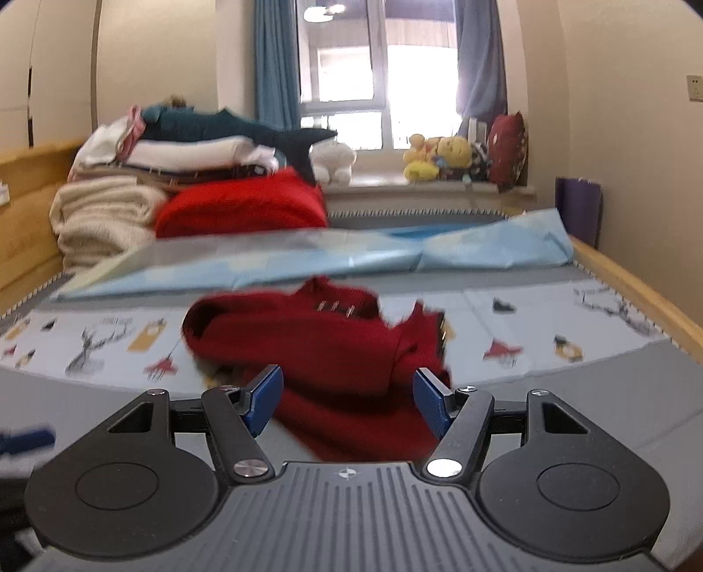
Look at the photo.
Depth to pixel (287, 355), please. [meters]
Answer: 0.443 meters
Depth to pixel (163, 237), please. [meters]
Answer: 0.947 meters
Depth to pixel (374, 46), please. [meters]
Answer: 1.800 meters
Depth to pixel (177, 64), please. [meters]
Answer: 1.135 meters
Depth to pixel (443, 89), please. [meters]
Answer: 1.872 meters
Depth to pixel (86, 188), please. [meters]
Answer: 0.919 meters
